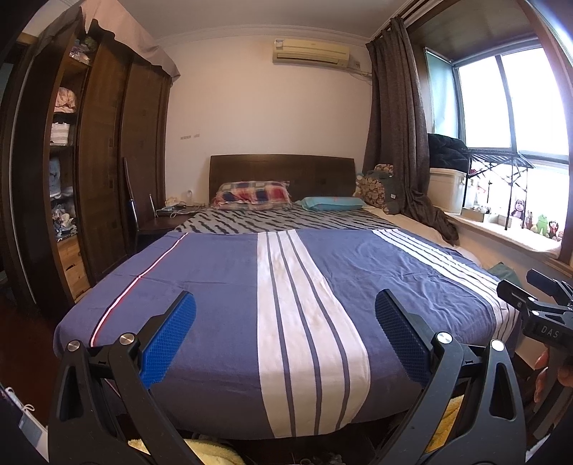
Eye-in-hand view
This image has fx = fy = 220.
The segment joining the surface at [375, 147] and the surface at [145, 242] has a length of 235 cm.
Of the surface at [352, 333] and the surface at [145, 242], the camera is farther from the surface at [145, 242].
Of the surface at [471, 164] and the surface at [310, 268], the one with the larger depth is the surface at [471, 164].
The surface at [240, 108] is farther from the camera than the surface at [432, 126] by 42 cm.
